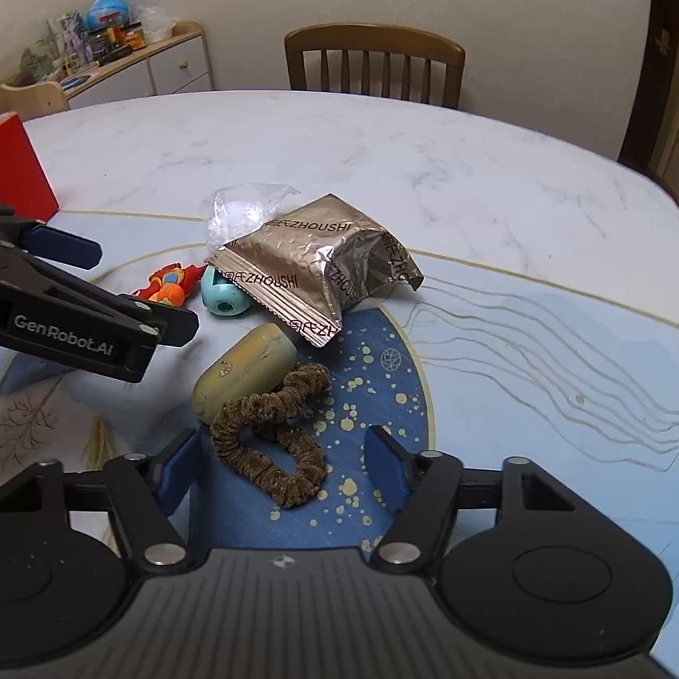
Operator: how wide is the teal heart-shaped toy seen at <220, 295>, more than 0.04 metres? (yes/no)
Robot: No.
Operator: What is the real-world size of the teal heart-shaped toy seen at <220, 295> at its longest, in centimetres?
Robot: Roughly 2.8 centimetres.
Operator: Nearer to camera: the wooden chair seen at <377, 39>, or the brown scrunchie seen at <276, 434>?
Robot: The brown scrunchie.
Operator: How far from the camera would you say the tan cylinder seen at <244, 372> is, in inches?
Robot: Roughly 6.4 inches.
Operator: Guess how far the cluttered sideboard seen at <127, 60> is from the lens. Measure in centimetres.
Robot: Roughly 70.6 centimetres.
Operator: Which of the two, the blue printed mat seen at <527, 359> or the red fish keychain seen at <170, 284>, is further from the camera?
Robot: The red fish keychain.
